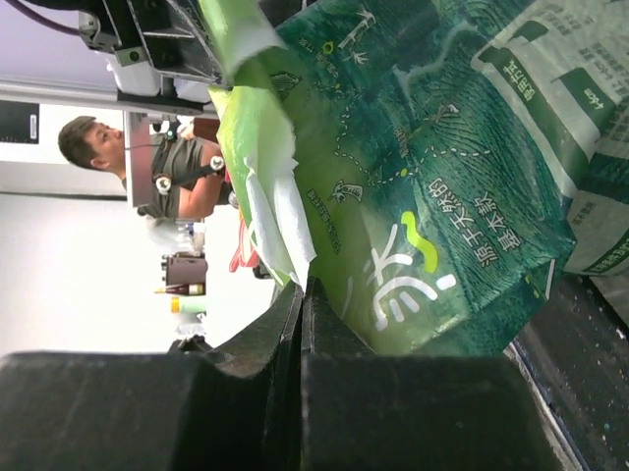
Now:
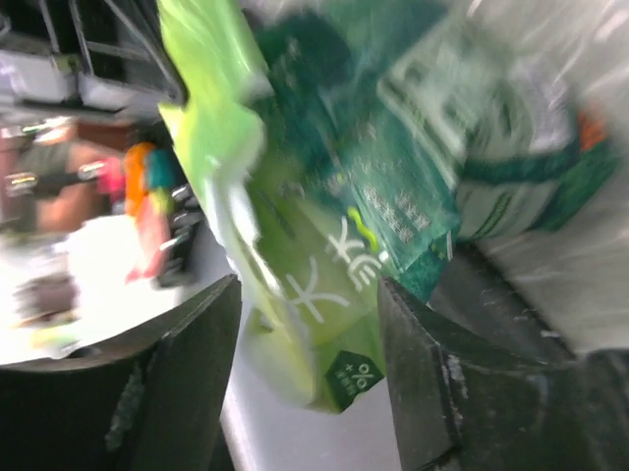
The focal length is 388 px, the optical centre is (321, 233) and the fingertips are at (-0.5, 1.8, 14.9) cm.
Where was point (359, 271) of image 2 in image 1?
[390, 299]
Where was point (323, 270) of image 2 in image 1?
[355, 295]
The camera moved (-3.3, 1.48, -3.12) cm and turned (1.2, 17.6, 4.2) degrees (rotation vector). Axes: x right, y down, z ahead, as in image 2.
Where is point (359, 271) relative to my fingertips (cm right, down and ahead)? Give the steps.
Match in image 1: (390, 299)
Lens distortion: small
Without the rotation = (390, 299) rotated by (-1.2, -17.6, -4.2) degrees = (275, 306)
Disparity in x = 275 - 359 = -84 px
Pixels from centre = 275 - 321 = -46 px
Depth = (focal length * move right - pixels from centre * move ahead) / disparity = (388 * (-3.3) - (-46) * (-3.12)) / (-84) = (-1280.4 - 143.52) / (-84) = -1423.92 / (-84) = 17.0 cm
Right of the camera = (x - centre x) * depth / focal length = (359 - 321) * 17.0 / 388 = 1.7 cm
Down from the camera = (y - centre y) * depth / focal length = (271 - 233) * 17.0 / 388 = 1.7 cm
From the fingertips = (right, down, depth) - fingertips = (1.7, 1.7, 17.0) - (-0.5, 1.8, 14.9) = (2.2, -0.1, 2.1) cm
Between the fingers? maybe
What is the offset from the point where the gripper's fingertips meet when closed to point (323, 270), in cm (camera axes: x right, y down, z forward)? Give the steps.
Match in image 1: (355, 295)
Lens distortion: small
Without the rotation = (355, 295) rotated by (-1.2, -17.6, -4.2) degrees = (239, 306)
Disparity in x = 239 - 323 = -84 px
Pixels from centre = 239 - 321 = -82 px
Depth = (focal length * move right - pixels from centre * move ahead) / disparity = (388 * (-3.3) - (-82) * (-3.12)) / (-84) = (-1280.4 - 255.84) / (-84) = -1536.24 / (-84) = 18.3 cm
Right of the camera = (x - centre x) * depth / focal length = (323 - 321) * 18.3 / 388 = 0.1 cm
Down from the camera = (y - centre y) * depth / focal length = (270 - 233) * 18.3 / 388 = 1.7 cm
From the fingertips = (right, down, depth) - fingertips = (0.1, 1.7, 18.3) - (-0.5, 1.8, 14.9) = (0.6, -0.1, 3.4) cm
Between the fingers? no
